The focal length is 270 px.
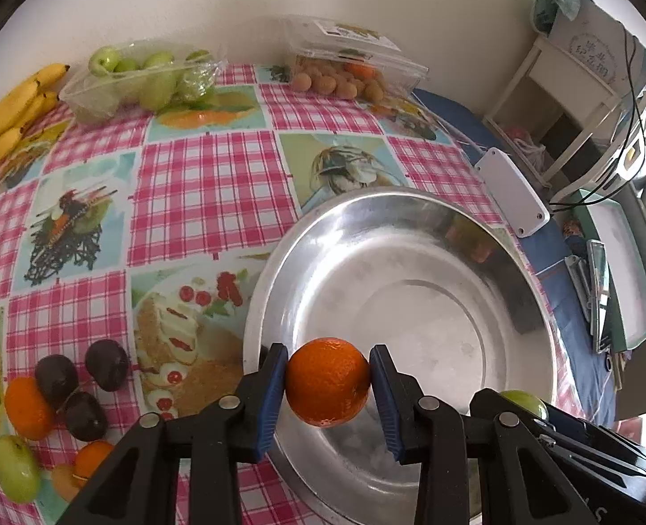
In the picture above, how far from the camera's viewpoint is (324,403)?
96 mm

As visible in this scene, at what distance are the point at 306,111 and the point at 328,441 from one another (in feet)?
0.952

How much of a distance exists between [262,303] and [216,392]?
0.056 meters

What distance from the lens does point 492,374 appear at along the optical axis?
0.552 ft

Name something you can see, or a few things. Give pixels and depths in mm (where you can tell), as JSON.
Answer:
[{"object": "green fruit", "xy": [523, 401]}, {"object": "large steel bowl", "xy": [425, 321], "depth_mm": 176}]

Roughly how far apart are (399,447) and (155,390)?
0.408ft

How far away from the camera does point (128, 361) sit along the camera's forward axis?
11.6 cm

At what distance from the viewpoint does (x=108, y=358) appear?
9.9 cm

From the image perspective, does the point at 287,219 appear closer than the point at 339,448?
No

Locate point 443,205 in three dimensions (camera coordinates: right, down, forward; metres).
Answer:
(0.090, -0.043, 0.188)

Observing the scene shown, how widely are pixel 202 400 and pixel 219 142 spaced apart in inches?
7.78

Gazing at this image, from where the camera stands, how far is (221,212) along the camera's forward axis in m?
0.177

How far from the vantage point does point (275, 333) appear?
0.427ft

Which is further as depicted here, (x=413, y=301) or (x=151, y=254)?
(x=413, y=301)

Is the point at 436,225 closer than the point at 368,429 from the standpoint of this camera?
No

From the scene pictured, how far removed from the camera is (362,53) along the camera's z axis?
0.771 feet

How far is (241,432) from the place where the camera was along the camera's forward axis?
0.063 m

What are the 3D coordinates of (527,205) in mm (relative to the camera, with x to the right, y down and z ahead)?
(239, -70, 250)
